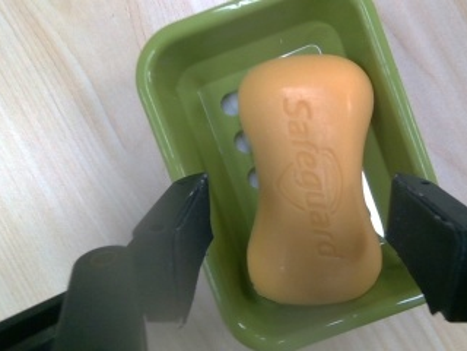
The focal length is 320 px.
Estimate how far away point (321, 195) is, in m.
0.108
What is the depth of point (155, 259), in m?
0.066
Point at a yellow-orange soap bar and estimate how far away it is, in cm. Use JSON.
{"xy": [305, 94], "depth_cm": 10.7}
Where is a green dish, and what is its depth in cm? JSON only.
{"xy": [200, 54], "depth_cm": 13.4}
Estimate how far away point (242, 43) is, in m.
0.138
